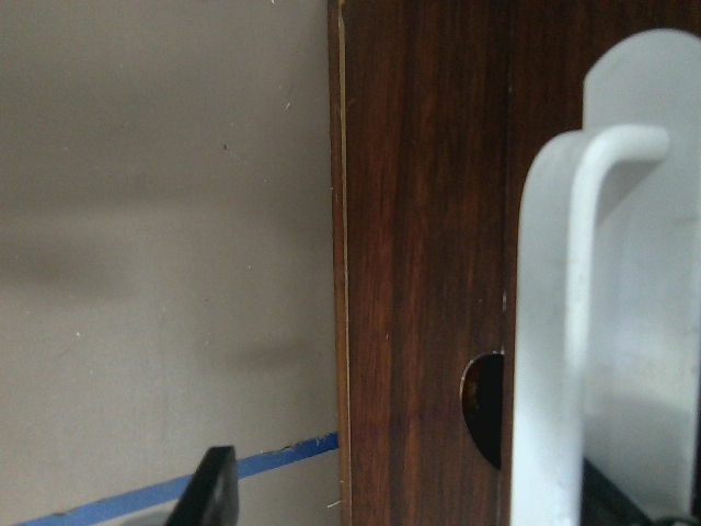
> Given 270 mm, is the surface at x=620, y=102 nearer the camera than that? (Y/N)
Y.
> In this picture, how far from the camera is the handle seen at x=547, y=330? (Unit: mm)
Roughly 98 mm.
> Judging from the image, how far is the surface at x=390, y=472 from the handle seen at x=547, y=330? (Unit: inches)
Close to 6.1 in.
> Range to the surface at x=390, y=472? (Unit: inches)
It's about 9.0 in away.
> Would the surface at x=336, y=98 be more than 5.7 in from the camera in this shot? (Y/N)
Y.
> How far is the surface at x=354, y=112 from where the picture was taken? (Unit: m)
Roughly 0.230 m.
